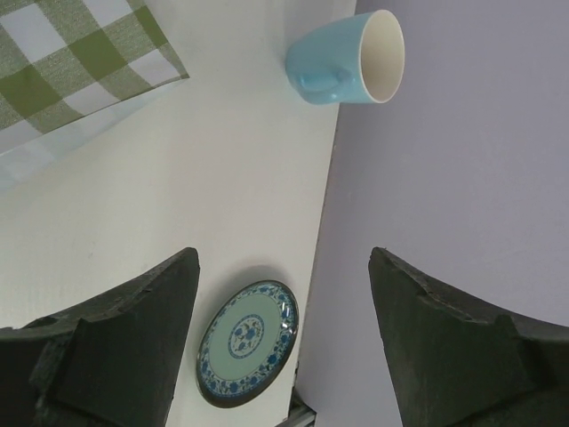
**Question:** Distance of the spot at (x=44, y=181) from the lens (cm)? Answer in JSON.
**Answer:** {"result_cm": 24.1}

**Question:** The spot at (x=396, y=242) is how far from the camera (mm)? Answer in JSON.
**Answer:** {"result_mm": 463}

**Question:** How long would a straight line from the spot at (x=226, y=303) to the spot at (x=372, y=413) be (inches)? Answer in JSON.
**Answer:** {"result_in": 11.4}

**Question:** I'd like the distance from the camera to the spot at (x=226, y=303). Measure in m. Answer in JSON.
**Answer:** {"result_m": 0.359}

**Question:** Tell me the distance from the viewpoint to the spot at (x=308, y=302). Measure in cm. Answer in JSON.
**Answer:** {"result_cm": 56.0}

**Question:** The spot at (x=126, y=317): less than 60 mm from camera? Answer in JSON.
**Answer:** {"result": false}

